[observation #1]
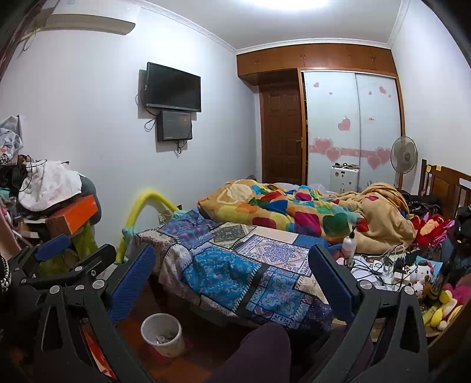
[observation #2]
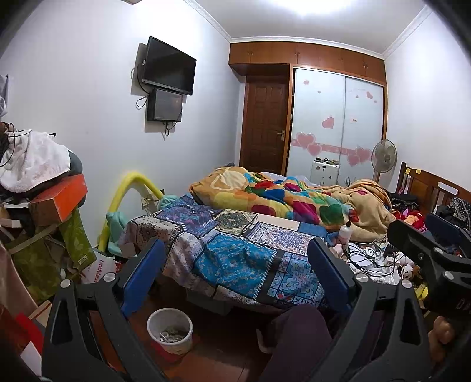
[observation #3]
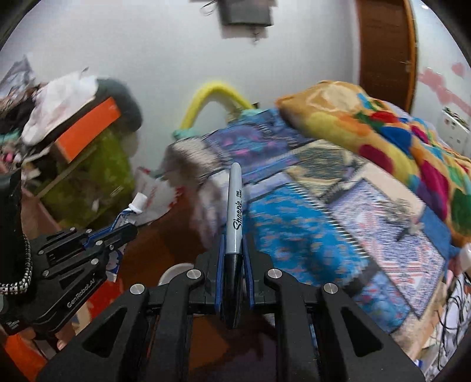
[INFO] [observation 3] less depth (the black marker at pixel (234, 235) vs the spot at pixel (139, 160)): black marker at pixel (234, 235)
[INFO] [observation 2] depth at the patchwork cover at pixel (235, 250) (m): 0.6
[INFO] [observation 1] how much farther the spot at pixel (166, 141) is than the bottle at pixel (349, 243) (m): 1.0
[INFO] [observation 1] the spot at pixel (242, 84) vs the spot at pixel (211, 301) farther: spot at pixel (242, 84)
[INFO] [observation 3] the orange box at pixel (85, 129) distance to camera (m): 0.4
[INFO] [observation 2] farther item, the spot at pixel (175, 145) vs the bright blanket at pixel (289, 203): spot at pixel (175, 145)
